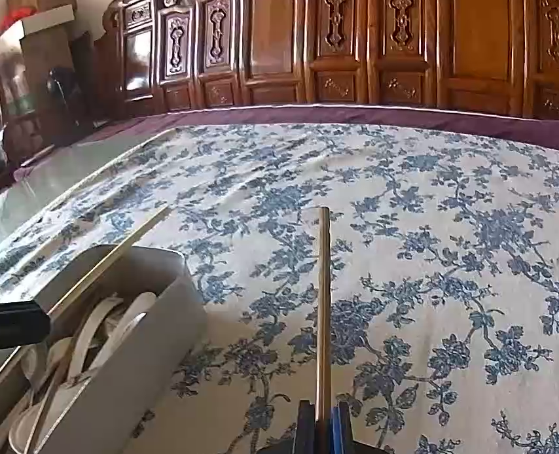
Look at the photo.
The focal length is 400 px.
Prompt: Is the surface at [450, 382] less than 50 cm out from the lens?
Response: Yep

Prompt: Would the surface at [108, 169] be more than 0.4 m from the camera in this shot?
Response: Yep

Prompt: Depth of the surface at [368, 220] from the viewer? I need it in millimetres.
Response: Roughly 380 mm

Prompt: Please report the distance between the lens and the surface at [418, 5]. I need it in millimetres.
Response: Roughly 1082 mm

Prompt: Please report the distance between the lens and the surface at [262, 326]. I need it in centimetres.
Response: Roughly 27.7 cm

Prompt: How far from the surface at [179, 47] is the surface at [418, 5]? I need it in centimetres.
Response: Roughly 97.2 cm

